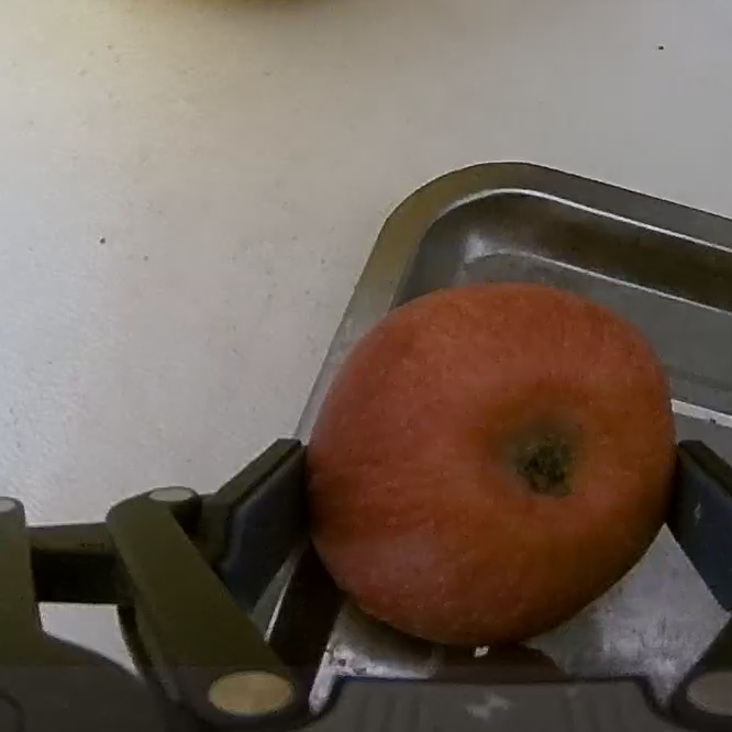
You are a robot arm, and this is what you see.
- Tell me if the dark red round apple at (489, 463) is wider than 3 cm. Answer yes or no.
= yes
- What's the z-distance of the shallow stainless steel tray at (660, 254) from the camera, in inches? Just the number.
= 8.1
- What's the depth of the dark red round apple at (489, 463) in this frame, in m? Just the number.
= 0.115
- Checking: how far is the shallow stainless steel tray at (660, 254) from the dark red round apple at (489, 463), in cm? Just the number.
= 10.7
